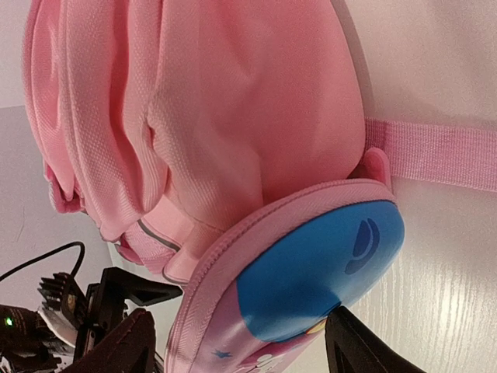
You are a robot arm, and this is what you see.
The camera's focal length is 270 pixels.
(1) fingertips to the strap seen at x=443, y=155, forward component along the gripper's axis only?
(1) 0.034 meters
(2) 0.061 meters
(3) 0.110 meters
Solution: (1)
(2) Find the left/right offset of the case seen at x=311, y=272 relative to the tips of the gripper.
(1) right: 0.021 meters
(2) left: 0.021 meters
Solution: (1)
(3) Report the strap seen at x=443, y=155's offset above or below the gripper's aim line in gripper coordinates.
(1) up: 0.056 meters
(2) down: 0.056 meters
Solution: (1)
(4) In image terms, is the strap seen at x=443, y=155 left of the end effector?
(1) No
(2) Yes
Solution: (1)
